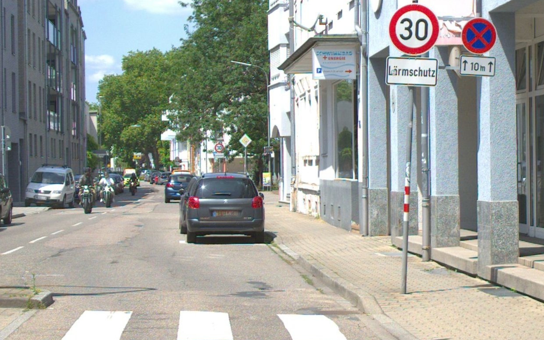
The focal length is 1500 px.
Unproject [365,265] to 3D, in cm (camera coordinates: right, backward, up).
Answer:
(143, -2303, -146)

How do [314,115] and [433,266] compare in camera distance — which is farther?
[314,115]

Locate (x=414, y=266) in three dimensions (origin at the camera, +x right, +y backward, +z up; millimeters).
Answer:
(2152, -22753, -1446)

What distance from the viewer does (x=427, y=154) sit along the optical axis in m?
26.8

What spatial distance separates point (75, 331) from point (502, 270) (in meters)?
6.52

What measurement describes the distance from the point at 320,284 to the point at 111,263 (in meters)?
5.12

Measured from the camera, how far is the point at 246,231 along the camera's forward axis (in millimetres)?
32467

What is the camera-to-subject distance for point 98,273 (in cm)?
2230

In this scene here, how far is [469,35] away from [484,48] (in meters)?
2.03

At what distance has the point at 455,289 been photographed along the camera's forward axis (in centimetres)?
1812

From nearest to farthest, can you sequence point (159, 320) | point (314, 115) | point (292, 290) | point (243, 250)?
point (159, 320), point (292, 290), point (243, 250), point (314, 115)

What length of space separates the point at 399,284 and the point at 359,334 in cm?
466

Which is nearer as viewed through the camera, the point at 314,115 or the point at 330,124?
the point at 330,124

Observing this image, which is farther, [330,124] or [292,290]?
[330,124]

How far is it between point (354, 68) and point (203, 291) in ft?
42.4

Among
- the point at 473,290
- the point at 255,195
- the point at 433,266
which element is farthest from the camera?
the point at 255,195

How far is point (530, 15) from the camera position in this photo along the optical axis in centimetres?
1895

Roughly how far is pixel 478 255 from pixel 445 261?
2291mm

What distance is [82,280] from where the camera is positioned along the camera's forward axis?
20161 millimetres

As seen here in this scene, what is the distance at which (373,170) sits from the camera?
31598 millimetres

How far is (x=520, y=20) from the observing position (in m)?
18.8

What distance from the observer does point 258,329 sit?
14.6m

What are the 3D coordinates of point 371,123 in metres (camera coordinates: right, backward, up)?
(2.09, -31.60, 0.98)
